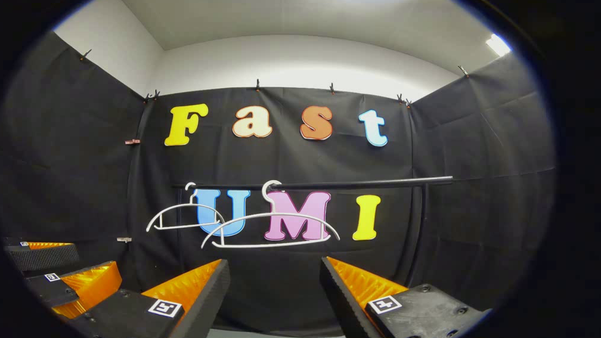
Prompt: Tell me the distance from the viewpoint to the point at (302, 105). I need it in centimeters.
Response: 116.1 cm

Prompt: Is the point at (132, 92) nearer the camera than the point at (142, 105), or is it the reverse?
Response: the point at (132, 92)

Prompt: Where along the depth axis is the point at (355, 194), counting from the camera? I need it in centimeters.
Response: 104.2 cm

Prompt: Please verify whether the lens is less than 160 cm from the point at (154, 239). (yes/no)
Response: yes

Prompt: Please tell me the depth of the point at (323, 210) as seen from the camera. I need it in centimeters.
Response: 98.7 cm

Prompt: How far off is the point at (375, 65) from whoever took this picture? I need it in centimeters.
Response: 172.9 cm

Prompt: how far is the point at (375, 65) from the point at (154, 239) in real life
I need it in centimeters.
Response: 266.1 cm

